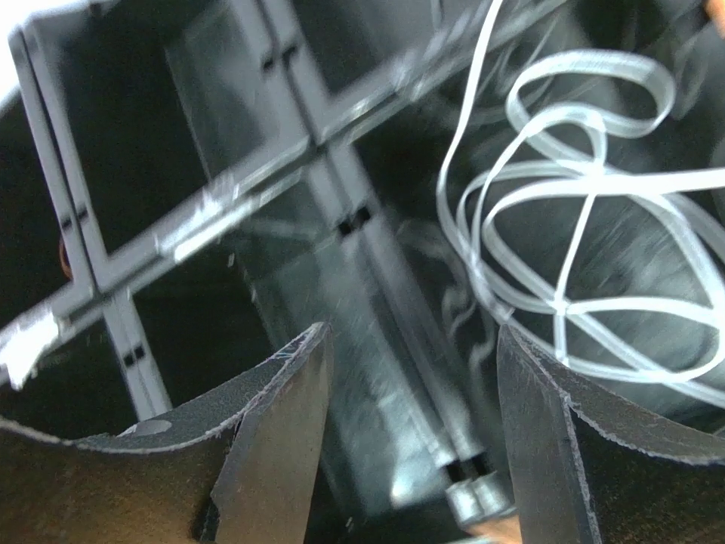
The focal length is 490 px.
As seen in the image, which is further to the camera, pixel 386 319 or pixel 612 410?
pixel 386 319

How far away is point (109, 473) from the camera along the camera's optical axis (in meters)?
0.047

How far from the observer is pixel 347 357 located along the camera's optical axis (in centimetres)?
26.1

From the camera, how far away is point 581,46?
0.554 ft

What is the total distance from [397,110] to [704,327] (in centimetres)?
14.7

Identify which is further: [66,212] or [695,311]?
[66,212]

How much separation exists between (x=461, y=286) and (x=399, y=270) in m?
0.063

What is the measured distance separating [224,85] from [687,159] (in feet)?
0.803

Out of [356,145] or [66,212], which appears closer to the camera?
[356,145]

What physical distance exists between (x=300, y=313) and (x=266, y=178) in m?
0.110

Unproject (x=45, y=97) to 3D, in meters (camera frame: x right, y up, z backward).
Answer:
(-0.143, 0.079, -0.239)

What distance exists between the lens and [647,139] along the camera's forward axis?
0.618 feet

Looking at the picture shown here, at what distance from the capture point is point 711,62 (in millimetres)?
118

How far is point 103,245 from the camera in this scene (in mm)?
219

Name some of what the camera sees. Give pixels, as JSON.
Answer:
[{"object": "white cable", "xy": [653, 375]}]

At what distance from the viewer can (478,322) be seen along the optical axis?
0.210 m

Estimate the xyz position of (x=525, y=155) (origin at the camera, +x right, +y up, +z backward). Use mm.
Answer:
(73, 52, -212)

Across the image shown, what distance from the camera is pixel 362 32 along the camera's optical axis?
0.243m
